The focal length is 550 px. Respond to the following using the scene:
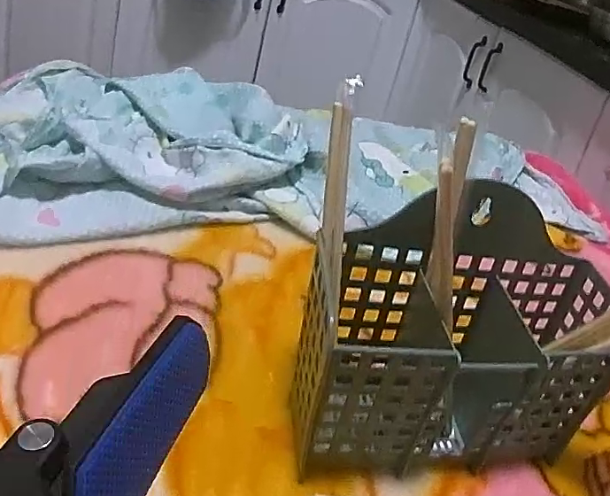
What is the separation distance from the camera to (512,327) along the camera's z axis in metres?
0.281

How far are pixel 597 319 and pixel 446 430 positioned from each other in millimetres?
108

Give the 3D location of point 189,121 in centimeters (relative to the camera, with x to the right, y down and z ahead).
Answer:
(-11.8, -12.2, 53.0)

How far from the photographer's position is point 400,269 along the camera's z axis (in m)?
0.299

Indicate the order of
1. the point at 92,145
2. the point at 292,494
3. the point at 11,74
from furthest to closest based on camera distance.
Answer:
1. the point at 11,74
2. the point at 92,145
3. the point at 292,494

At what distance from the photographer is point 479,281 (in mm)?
314

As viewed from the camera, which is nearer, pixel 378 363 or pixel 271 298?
pixel 378 363

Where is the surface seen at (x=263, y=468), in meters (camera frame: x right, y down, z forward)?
(-0.028, 0.125, 0.292)

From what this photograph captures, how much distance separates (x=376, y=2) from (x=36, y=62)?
3.172 feet

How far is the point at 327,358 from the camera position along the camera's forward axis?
23.6cm

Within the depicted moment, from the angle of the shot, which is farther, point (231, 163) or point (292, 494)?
point (231, 163)

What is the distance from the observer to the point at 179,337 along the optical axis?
0.110 meters

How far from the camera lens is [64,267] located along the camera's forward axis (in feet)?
1.276

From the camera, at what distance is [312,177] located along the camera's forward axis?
1.729 feet

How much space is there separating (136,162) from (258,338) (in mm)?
208

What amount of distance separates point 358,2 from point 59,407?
1.347m

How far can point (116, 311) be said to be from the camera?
14.48 inches
